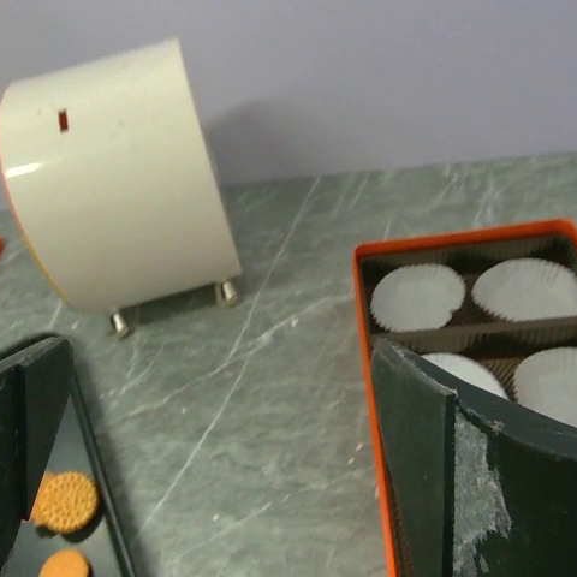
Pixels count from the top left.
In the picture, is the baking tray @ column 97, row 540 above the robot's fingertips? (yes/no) no
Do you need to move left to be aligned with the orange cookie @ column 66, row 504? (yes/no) yes
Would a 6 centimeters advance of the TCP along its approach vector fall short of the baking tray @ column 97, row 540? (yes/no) no
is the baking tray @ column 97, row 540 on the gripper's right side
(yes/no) no
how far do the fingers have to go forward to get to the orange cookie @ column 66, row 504 57 millimeters
